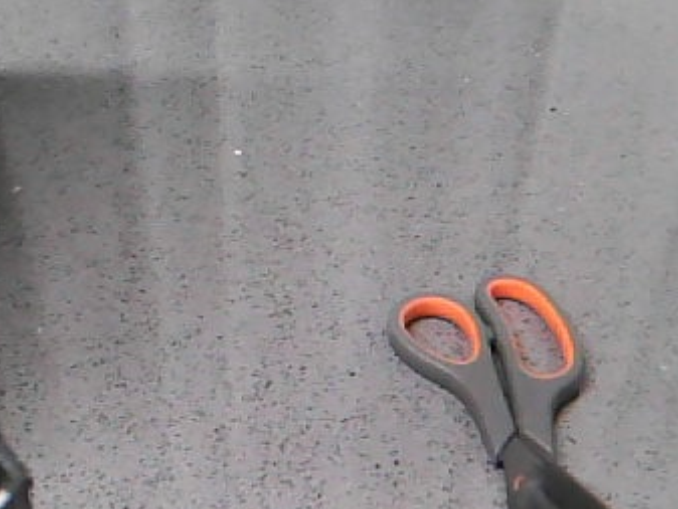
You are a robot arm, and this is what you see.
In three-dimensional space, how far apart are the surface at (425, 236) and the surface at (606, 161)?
My estimate is 12.6 cm.
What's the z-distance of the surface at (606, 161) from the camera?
About 54.4 cm.
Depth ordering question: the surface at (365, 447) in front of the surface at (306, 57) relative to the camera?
Yes
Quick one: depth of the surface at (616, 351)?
Estimated at 42.3 cm.
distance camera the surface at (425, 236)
Around 48.3 cm.
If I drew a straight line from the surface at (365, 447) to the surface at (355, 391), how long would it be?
The distance is about 2.9 cm.
